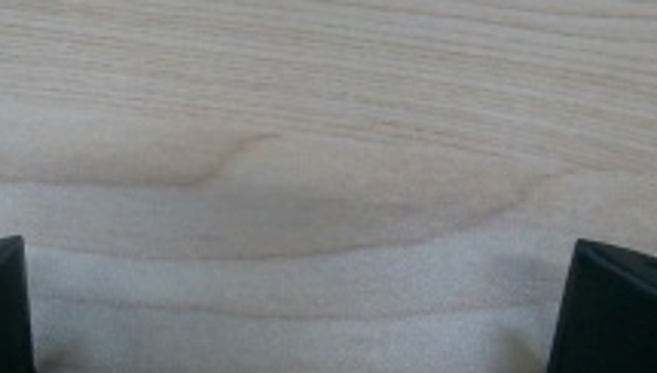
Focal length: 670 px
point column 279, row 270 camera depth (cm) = 11.2
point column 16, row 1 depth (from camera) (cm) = 13.7
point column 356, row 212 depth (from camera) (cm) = 12.0
